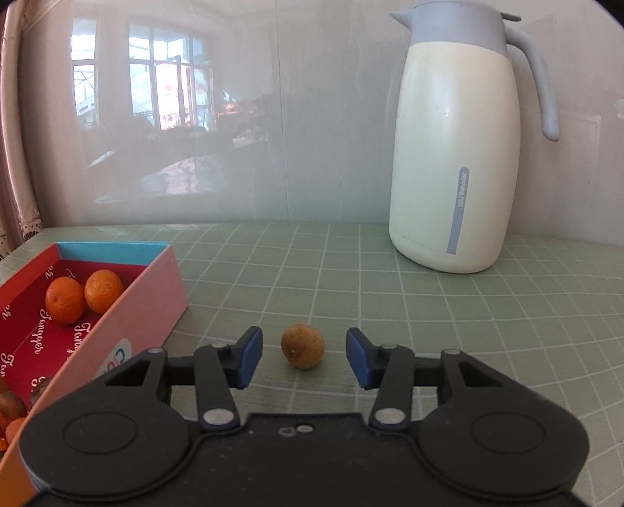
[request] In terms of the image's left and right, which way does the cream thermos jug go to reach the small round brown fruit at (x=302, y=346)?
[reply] left
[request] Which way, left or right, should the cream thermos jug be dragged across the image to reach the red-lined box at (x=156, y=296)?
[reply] left
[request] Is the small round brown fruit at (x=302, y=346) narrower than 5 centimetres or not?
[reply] yes
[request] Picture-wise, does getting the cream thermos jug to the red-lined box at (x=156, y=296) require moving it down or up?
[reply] down
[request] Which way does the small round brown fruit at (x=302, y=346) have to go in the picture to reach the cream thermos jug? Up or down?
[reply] up
